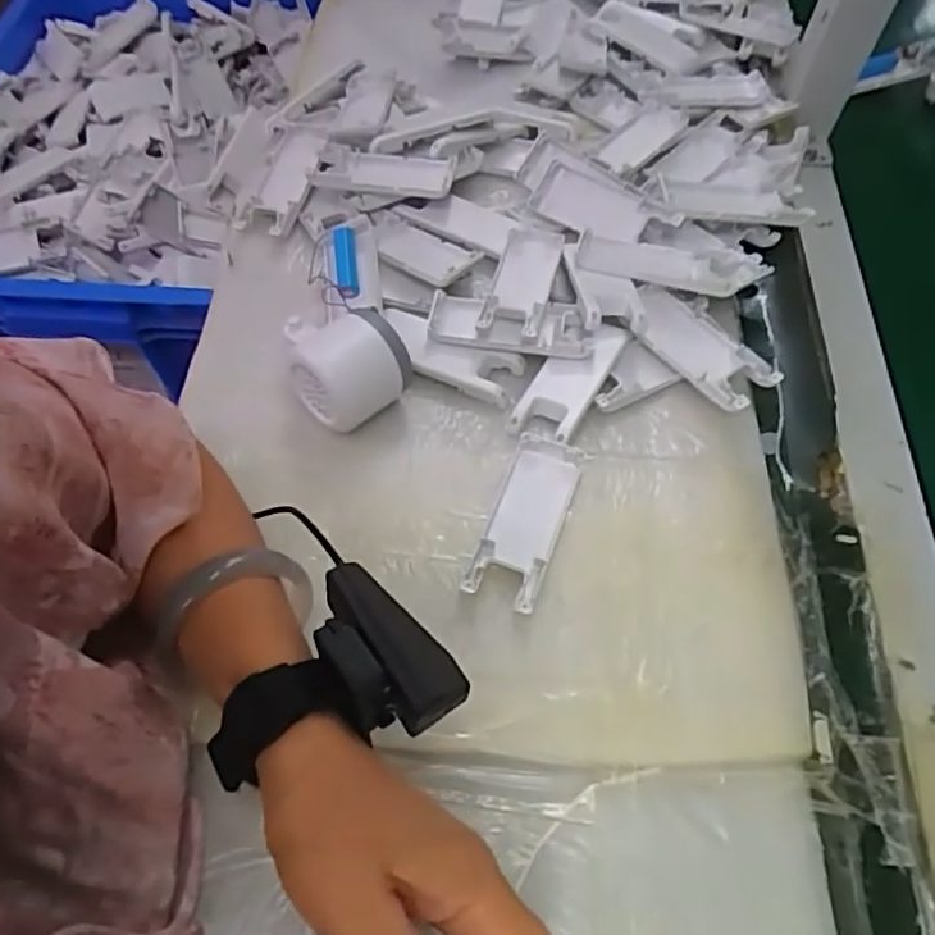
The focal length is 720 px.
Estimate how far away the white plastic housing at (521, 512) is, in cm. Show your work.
Edges: (580, 450), (518, 612)
Actual span ≈ 9.5 cm
Span in the image = sqrt((580 - 518)^2 + (612 - 450)^2) = 173 px
Distance from the camera = focal length * actual span / span in the image = 720 * 9.5 / 173 = 39.5 cm
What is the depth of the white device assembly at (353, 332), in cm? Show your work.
Edges: (323, 234), (375, 415)
Actual span ≈ 11.9 cm
Span in the image = sqrt((375 - 323)^2 + (415 - 234)^2) = 188 px
Distance from the camera = focal length * actual span / span in the image = 720 * 11.9 / 188 = 45.6 cm
